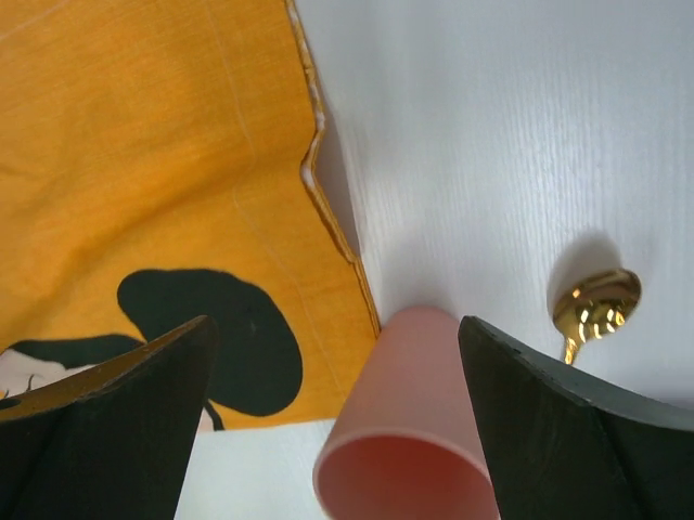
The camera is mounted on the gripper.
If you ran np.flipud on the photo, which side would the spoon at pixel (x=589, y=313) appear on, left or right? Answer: Right
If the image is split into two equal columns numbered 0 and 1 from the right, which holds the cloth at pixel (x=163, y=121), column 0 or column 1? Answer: Column 1
